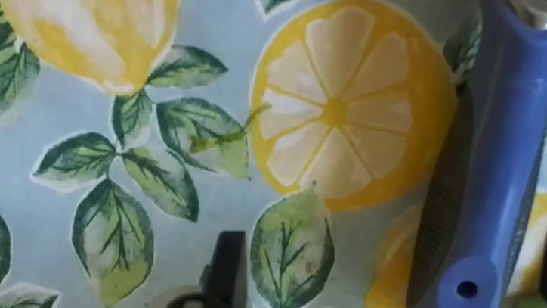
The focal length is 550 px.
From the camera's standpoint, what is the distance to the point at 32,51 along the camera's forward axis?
0.210m

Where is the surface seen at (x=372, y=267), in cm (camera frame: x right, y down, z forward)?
(3.9, 4.5, 21.8)

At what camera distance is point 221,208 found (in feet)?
0.712

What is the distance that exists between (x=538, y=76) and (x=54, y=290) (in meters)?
0.201

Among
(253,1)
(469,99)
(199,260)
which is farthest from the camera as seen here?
(199,260)

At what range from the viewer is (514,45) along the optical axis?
16.4 centimetres

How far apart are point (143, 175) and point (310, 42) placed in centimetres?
8.2

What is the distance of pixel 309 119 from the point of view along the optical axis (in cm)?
20.5

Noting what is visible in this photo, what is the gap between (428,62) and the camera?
196mm

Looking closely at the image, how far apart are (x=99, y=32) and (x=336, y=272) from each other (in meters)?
0.128

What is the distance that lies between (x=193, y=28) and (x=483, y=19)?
0.098m

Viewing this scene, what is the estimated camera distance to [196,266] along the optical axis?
0.225 m

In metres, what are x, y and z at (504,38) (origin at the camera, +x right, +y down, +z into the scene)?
(0.069, -0.035, 0.165)

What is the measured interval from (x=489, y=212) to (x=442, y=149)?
2.7 centimetres

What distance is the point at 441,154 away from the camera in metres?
0.187

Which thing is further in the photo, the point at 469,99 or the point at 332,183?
the point at 332,183

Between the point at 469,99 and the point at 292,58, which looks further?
the point at 292,58

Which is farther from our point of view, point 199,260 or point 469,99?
point 199,260

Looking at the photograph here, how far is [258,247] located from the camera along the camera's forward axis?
0.722 feet

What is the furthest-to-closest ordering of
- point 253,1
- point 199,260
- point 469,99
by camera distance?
point 199,260
point 253,1
point 469,99

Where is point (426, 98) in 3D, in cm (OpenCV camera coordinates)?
(5.5, -2.0, 19.9)

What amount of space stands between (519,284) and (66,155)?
18.5 cm

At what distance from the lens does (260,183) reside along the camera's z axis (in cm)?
21.3
